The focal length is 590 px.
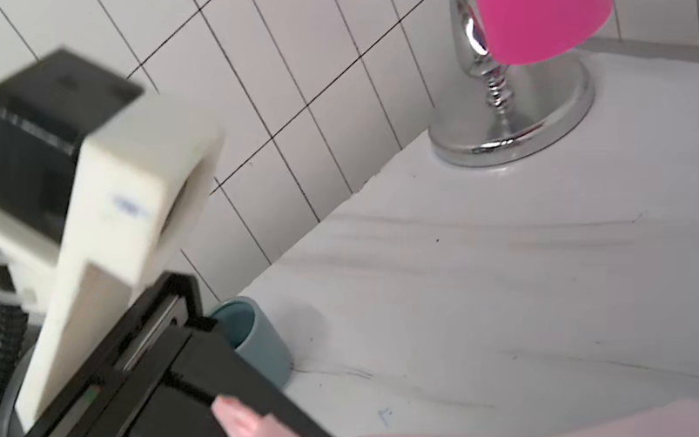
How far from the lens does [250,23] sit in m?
0.659

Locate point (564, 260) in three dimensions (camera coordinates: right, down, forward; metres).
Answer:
(0.163, 0.035, 0.575)

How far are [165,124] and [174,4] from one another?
534 millimetres

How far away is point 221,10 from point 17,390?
54.8cm

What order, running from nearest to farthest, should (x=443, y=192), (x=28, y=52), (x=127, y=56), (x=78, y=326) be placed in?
(x=78, y=326), (x=28, y=52), (x=127, y=56), (x=443, y=192)

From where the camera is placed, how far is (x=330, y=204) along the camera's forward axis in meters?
0.803

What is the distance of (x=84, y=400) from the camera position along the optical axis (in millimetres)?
145

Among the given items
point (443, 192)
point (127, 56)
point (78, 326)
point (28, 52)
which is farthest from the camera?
point (443, 192)

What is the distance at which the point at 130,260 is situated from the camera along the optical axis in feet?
0.370

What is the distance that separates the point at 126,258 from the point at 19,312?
0.203 ft

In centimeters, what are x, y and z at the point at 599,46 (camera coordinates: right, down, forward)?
(24.7, -16.9, 78.4)

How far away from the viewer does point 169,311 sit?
18.7 centimetres

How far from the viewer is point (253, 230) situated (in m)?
0.743

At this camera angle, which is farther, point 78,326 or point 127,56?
point 127,56

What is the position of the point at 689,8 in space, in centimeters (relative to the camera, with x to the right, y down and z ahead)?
(28.9, -17.6, 70.1)

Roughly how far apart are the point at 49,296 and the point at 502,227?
538 mm

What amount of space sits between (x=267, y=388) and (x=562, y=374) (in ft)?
1.236

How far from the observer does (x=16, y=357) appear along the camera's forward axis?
152 millimetres

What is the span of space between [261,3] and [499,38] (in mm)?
245

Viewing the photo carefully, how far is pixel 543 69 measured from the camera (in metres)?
0.731

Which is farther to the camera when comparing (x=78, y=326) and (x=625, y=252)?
(x=625, y=252)

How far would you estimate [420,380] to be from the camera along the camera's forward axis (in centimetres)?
53.5
